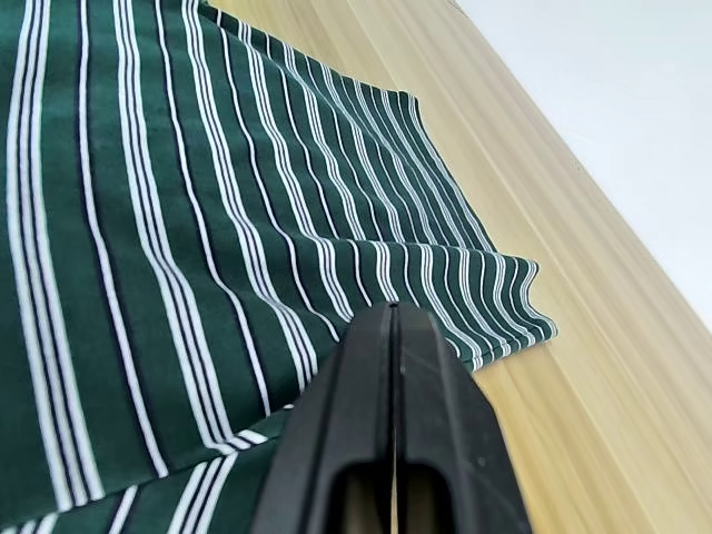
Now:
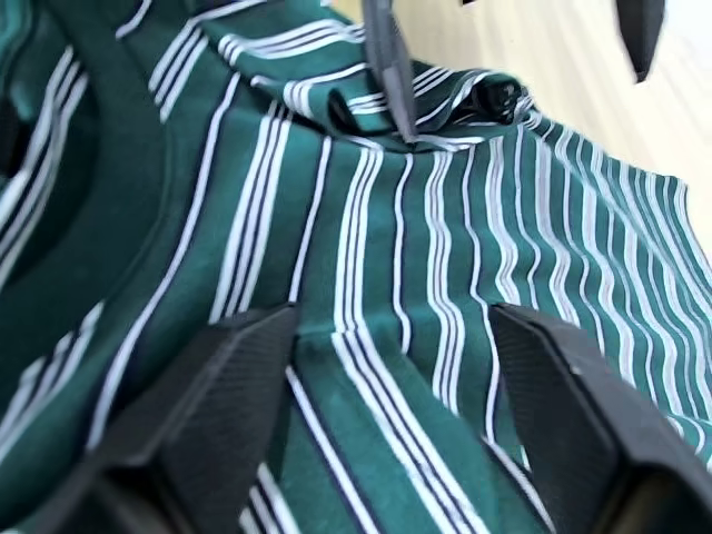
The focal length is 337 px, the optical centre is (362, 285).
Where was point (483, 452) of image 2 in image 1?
moved
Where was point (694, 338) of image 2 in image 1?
[411, 198]
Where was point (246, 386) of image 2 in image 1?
on the gripper
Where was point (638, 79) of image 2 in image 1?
out of view
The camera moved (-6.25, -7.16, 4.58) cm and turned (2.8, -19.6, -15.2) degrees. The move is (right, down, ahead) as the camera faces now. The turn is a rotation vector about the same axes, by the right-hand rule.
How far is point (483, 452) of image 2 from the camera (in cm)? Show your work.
Match in image 1: it moved, so can't triangulate
Depth by eye ≈ 10.6 cm
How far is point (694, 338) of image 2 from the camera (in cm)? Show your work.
Match in image 1: (411, 198)
Lens distortion: small
With the camera's turn undone = (411, 198) rotated by (-2.8, 19.6, 15.2) degrees = (560, 239)
Parallax in x = 560 - 694 = -134 px
Pixels from centre = 560 - 362 = 198 px
Depth = (focal length · move right - pixels from centre · move ahead) / parallax = (337 · (-6.25) - 198 · 4.58) / (-134) = (-2106.25 - 906.84) / (-134) = -3013.09 / (-134) = 22.5 cm
